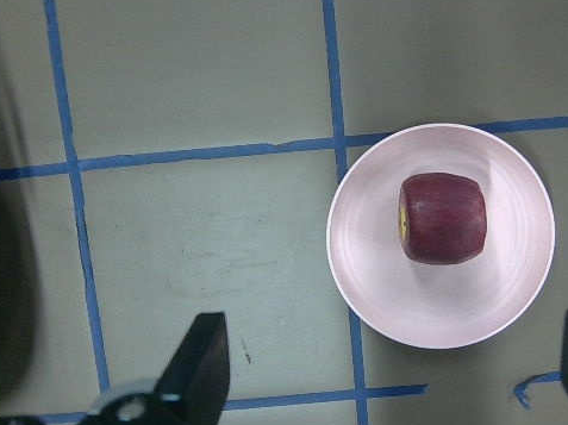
With the gripper camera view in mind, would the plate at x=419, y=305 be wider than 400 mm? True or false?
=> false
Which way does the apple at x=443, y=211 have to go in the picture to reach the plate at x=419, y=305? Up or down?
=> down
which way should the apple at x=443, y=211 move sideways to be horizontally centered in the image? one word please.
=> left
